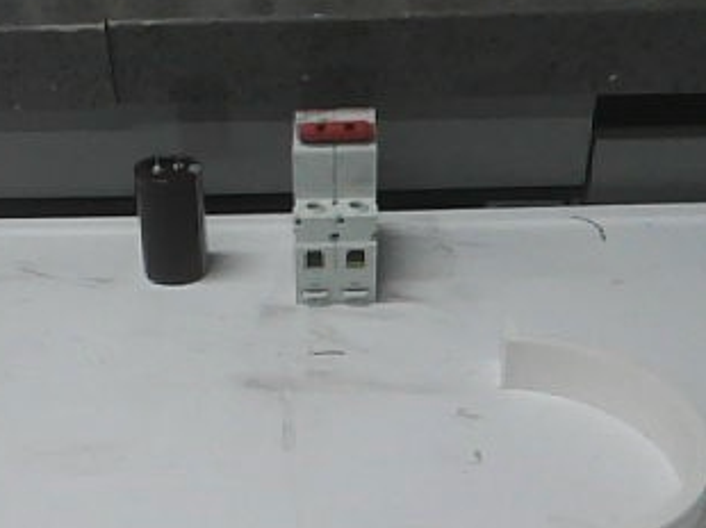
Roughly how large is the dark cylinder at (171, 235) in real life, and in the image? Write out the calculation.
Real size ~ 5.5 cm
Edge pixels: (167, 158), (174, 283)
Apparent size = sqrt((174 - 167)**2 + (283 - 158)**2) = 125 px
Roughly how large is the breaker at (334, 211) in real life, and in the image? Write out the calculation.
Real size ~ 8.0 cm
Edge pixels: (334, 110), (334, 301)
Apparent size = 301 - 110 = 191 px
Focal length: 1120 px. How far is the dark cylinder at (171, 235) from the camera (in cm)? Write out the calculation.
Distance from the camera = focal length * real size / apparent size = 1120 * 5.5 / 125 = 49.3 cm
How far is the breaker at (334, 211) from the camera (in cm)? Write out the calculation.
Distance from the camera = focal length * real size / apparent size = 1120 * 8.0 / 191 = 46.9 cm
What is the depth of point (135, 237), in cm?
55.7
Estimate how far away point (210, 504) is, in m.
0.382
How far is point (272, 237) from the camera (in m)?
0.547
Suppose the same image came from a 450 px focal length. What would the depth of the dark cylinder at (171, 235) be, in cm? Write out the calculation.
Distance from the camera = focal length * real size / apparent size = 450 * 5.5 / 125 = 19.8 cm
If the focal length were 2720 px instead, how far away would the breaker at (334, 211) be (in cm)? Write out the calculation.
Distance from the camera = focal length * real size / apparent size = 2720 * 8.0 / 191 = 113.9 cm
